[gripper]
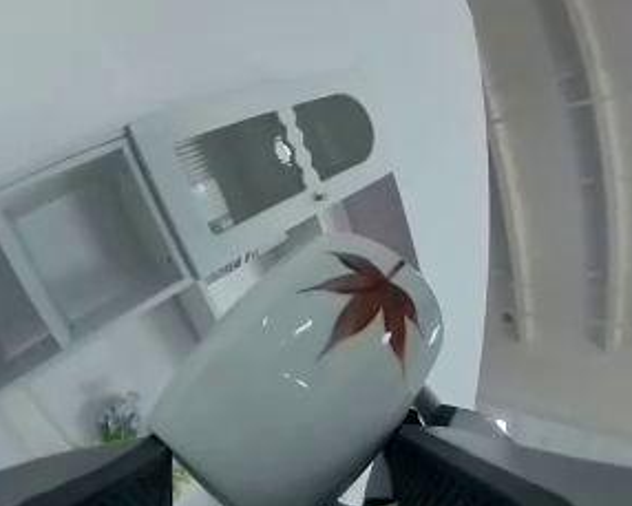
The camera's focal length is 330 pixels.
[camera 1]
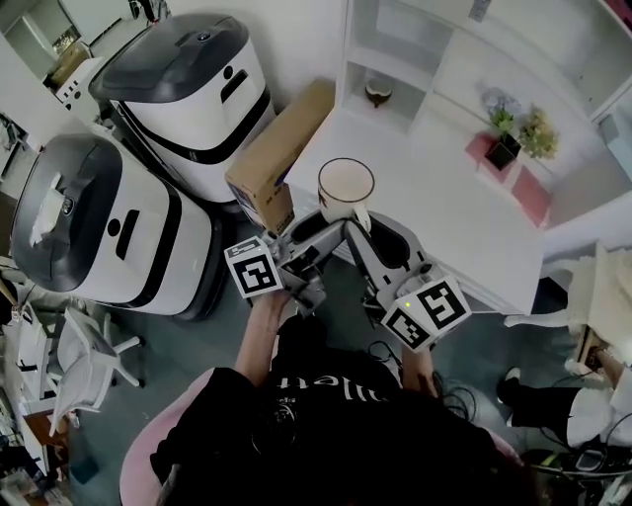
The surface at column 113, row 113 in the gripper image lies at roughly 2.4 ft from the camera.
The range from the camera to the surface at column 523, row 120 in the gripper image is 13.9 ft.
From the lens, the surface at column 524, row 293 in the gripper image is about 17.3 ft away.
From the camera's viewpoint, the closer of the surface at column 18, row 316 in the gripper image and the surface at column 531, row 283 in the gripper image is the surface at column 18, row 316 in the gripper image.
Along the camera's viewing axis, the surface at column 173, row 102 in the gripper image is 2.7 ft out.
